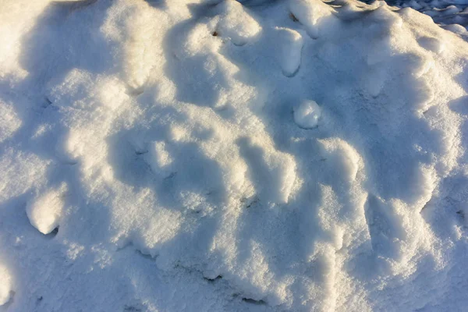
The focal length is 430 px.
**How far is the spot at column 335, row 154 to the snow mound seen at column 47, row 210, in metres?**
1.06 metres

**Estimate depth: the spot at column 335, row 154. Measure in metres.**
1.58 metres

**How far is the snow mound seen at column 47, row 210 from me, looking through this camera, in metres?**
1.52 metres

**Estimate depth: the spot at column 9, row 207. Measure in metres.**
1.57 metres

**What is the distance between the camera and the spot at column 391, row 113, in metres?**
1.67 metres

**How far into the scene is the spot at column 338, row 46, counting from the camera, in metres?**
1.73 metres

